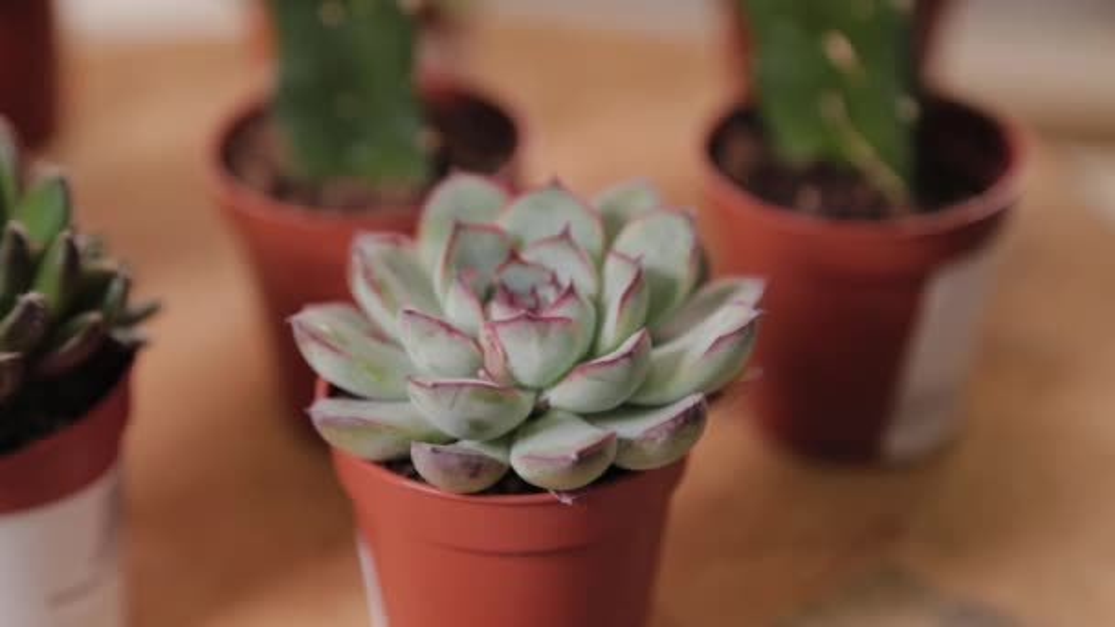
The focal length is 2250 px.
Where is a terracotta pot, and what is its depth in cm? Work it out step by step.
Pixel: (870, 299)
Endpoints: (789, 442), (972, 109)
Size in pixels = √((972 - 789)² + (442 - 109)²) = 380 px
Real size ≈ 7.1 cm
Depth = focal length × real size / size in pixels = 2250 × 7.1 / 380 = 42.0 cm
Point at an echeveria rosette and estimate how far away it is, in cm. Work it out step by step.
Pixel: (527, 336)
Endpoints: (310, 362), (758, 314)
Size in pixels = √((758 - 310)² + (362 - 314)²) = 451 px
Real size ≈ 6.9 cm
Depth = focal length × real size / size in pixels = 2250 × 6.9 / 451 = 34.4 cm
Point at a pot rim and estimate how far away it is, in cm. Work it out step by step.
Pixel: (475, 499)
Endpoints: (332, 455), (684, 462)
Size in pixels = √((684 - 332)² + (462 - 455)²) = 352 px
Real size ≈ 5.4 cm
Depth = focal length × real size / size in pixels = 2250 × 5.4 / 352 = 34.5 cm
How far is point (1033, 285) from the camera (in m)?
0.484
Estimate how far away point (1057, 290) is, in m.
0.481
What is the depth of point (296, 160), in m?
0.436
